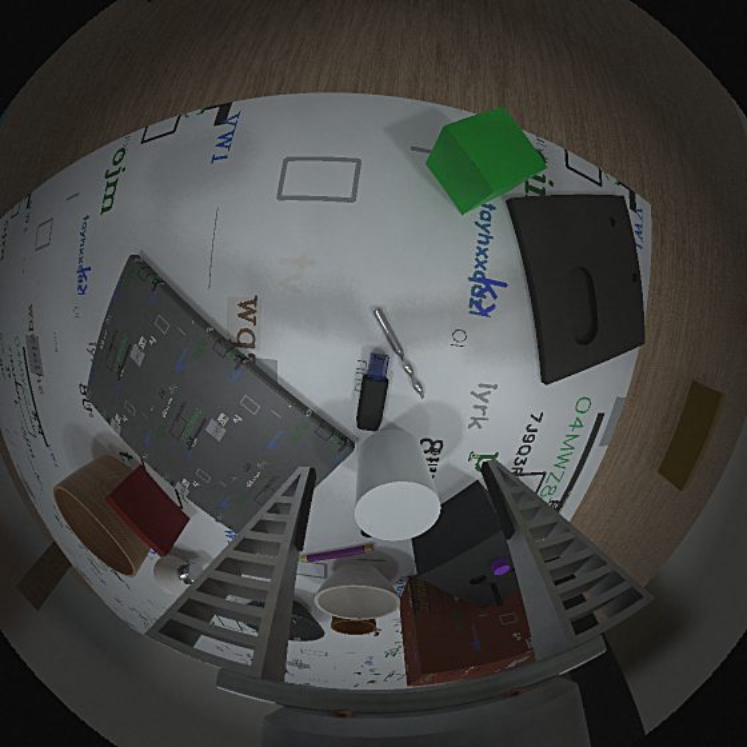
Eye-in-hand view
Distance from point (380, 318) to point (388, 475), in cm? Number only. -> 9.2
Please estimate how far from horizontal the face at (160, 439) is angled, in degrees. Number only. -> 0
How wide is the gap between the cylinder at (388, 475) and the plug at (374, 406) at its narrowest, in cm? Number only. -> 0.6
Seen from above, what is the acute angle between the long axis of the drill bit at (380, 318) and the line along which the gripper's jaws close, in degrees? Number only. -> 62
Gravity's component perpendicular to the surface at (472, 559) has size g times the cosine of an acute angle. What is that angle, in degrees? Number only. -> 0
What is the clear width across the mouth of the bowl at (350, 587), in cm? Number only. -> 7.7
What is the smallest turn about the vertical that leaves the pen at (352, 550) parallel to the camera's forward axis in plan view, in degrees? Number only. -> 74
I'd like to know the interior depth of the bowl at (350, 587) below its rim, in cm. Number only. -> 3.7
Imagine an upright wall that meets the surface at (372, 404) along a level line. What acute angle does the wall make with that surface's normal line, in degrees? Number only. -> 1
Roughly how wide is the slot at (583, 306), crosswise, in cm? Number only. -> 3.0
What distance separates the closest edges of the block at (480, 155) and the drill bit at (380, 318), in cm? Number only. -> 8.1
